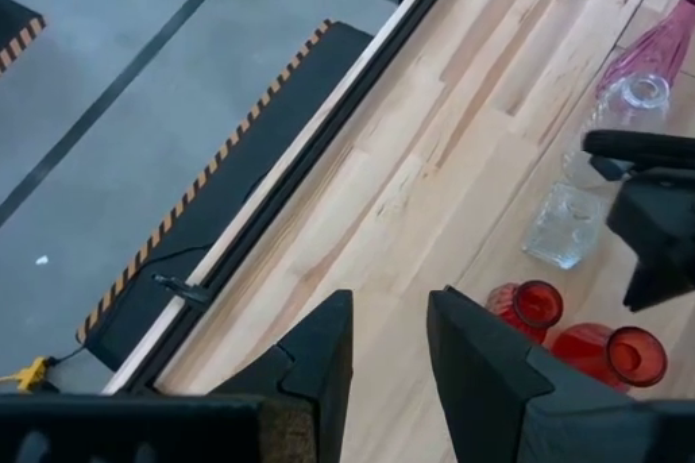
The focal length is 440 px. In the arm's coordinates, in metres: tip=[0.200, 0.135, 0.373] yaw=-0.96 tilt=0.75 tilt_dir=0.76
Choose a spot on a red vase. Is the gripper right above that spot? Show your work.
Red vase: pixel (618, 357)
Going straight down, the gripper lands at: (417, 389)
Offset right in the picture ≈ 0.151 m
Offset up in the picture ≈ 0.013 m
Picture right, in the arm's axes = (cos(yaw), sin(yaw)) = (cos(-0.96), sin(-0.96)) = (0.574, -0.819)
Picture up, in the arm's axes = (-sin(yaw), cos(yaw)) = (0.819, 0.574)
Move = offset right × picture right + offset up × picture up = 0.151 × (0.574, -0.819) + 0.013 × (0.819, 0.574) = (0.097, -0.116) m
New position = tip + move = (0.200, 0.135) + (0.097, -0.116) = (0.297, 0.019) m
Length of the move = √(0.097² + (-0.116)²) = 0.151 m
Lined up (within 0.02 m)? 0.151 ≥ 0.02, so no
